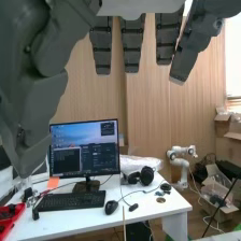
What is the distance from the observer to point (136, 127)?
2788 mm

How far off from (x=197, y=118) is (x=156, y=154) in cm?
109.5

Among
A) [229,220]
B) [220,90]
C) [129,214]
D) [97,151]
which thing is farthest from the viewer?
[220,90]

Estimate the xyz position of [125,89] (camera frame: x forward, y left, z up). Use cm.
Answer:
(285.0, -6.4, 44.0)

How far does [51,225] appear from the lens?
2.657 feet

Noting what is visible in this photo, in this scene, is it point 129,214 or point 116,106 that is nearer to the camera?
point 129,214

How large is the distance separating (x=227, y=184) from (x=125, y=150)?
5.173 feet

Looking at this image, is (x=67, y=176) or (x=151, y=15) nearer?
(x=67, y=176)

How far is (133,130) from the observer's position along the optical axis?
2782 mm

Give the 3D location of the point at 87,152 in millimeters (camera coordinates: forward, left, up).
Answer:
(1163, 271, -191)

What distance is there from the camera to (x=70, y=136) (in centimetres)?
117.4

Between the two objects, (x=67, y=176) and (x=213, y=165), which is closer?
(x=67, y=176)

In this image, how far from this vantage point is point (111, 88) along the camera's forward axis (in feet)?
9.590

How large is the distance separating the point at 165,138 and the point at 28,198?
2404 millimetres

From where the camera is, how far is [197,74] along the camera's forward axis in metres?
3.096

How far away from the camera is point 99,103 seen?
2892mm

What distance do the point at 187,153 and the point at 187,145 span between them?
0.881 ft

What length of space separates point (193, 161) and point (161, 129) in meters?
0.941

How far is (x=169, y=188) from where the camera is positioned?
1073mm

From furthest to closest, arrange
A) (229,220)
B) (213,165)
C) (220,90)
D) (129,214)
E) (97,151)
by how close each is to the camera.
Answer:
1. (220,90)
2. (213,165)
3. (229,220)
4. (97,151)
5. (129,214)

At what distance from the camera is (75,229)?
0.773m

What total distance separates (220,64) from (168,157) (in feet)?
6.352

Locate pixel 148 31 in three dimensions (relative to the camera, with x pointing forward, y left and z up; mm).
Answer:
(2791, -492, 1267)
